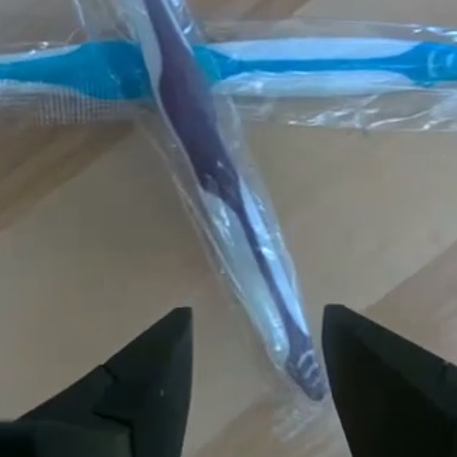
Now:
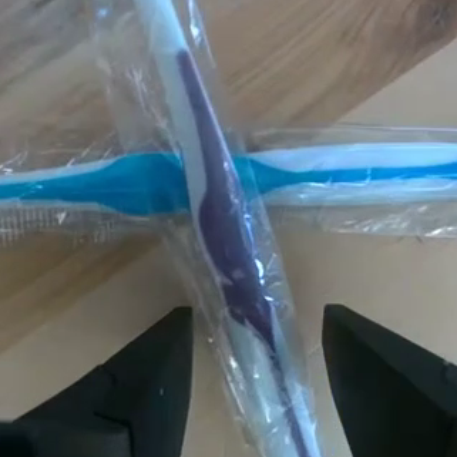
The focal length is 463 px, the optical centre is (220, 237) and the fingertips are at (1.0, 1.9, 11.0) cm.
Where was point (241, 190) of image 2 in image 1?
[200, 76]
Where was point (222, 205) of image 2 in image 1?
[183, 87]
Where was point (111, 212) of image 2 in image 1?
[81, 96]
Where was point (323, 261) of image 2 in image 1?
[279, 151]
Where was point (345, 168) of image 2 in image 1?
[295, 59]
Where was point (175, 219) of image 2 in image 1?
[145, 105]
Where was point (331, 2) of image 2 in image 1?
out of view
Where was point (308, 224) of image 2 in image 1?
[262, 114]
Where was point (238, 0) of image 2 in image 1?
out of view
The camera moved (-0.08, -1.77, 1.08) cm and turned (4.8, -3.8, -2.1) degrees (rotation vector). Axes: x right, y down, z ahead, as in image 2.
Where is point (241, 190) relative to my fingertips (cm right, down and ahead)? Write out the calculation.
Same point in image 1: (200, 76)
Lens distortion: small
Corrected for the turn = (200, 76) rotated by (-4.8, 3.8, 2.1) degrees = (236, 118)
Shift in y = 118 − 190 = -72 px
Pixels from centre = 118 − 237 = -119 px
Depth = (focal length × move down − pixels from centre × move ahead) ÷ shift = (463 × (-1.77) − (-119) × 1.08) ÷ (-72) = (-819.51 − (-128.52)) ÷ (-72) = -690.99 ÷ (-72) = 9.6 cm
Right of the camera = (x − centre x) × depth ÷ focal length = (241 − 220) × 9.6 ÷ 463 = 0.4 cm
Down from the camera = (y − centre y) × depth ÷ focal length = (190 − 237) × 9.6 ÷ 463 = -1.0 cm
Offset = (right, down, depth) − fingertips = (0.4, -1.0, 9.6) − (1.0, 1.9, 11.0) = (-0.6, -2.9, -1.4) cm
If I closed now, would that point be between the fingertips? no
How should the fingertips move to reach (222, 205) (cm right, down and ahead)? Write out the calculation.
Same point in image 1: (183, 87)
Lens distortion: small
Corrected for the turn = (183, 87) rotated by (-4.8, 3.8, 2.1) degrees = (219, 129)
Shift in y = 129 − 205 = -76 px
Pixels from centre = 129 − 237 = -108 px
Depth = (focal length × move down − pixels from centre × move ahead) ÷ shift = (463 × (-1.77) − (-108) × 1.08) ÷ (-76) = (-819.51 − (-116.64)) ÷ (-76) = -702.87 ÷ (-76) = 9.2 cm
Right of the camera = (x − centre x) × depth ÷ focal length = (222 − 220) × 9.2 ÷ 463 = 0.0 cm
Down from the camera = (y − centre y) × depth ÷ focal length = (205 − 237) × 9.2 ÷ 463 = -0.6 cm
Offset = (right, down, depth) − fingertips = (0.0, -0.6, 9.2) − (1.0, 1.9, 11.0) = (-1.0, -2.5, -1.8) cm
If I closed now, would that point be between the fingertips? no
